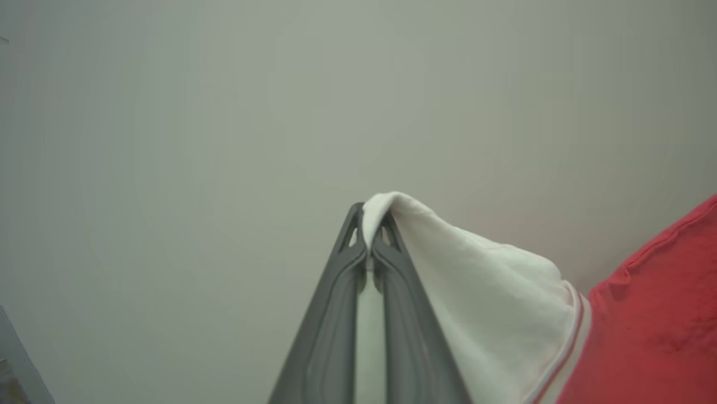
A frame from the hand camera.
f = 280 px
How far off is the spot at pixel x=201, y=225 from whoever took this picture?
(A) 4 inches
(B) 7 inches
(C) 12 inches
(C) 12 inches
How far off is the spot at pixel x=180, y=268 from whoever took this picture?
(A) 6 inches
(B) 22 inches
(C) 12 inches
(C) 12 inches
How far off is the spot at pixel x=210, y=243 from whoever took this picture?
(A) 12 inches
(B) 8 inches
(A) 12 inches
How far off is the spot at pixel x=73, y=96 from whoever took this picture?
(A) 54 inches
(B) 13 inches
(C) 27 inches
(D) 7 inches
(B) 13 inches
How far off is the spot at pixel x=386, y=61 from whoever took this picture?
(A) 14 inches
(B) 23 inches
(A) 14 inches
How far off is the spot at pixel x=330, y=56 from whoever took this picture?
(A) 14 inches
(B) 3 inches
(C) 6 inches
(A) 14 inches
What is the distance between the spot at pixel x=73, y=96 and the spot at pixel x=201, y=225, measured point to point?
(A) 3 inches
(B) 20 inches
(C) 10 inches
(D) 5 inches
(C) 10 inches
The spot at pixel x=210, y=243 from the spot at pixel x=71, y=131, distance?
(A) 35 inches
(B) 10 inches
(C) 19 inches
(B) 10 inches
